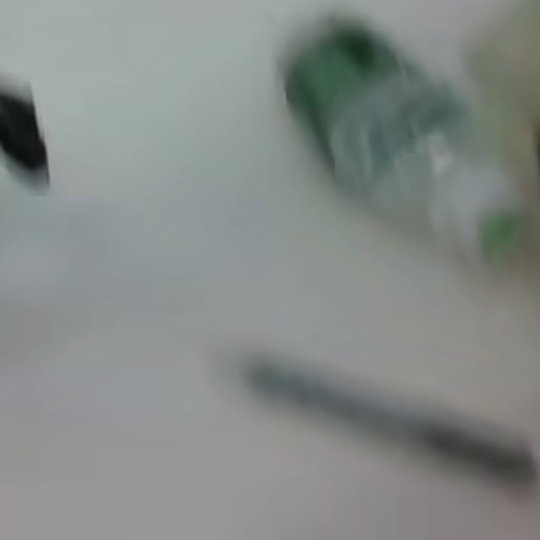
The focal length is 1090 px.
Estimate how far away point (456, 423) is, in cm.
37.3
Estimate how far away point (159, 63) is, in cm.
62.4
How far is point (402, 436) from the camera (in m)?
0.375
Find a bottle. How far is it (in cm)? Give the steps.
Position in the image: (400, 141)
Endpoints: (363, 203), (449, 89)
Apparent size = √((449 − 363)² + (203 − 89)²) = 143 px
True size ≈ 6.3 cm
Depth = focal length × true size ÷ apparent size = 1090 × 6.3 ÷ 143 = 48.0 cm
